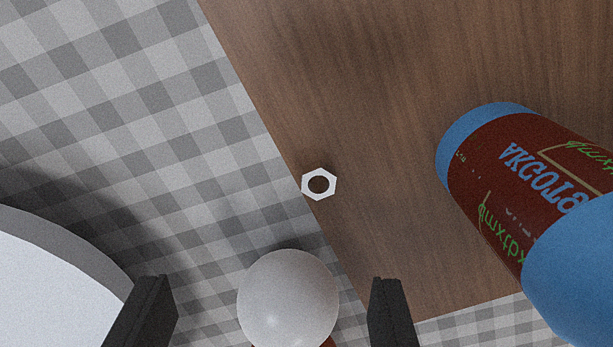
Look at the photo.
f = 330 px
Comparing how far the nut at column 318, row 189 and the bottle at column 539, row 212 are from the camera, the farther is the nut.
The ball at column 288, row 301 appears at a camera distance of 14.6 cm.
The picture puts the point at column 511, row 145 at a depth of 11.9 cm.
Going straight from the bottle at column 539, row 212 to the ball at column 288, row 301 covers 10.1 cm.
Seen from the camera, the point at column 172, row 283 lies at a depth of 19.9 cm.
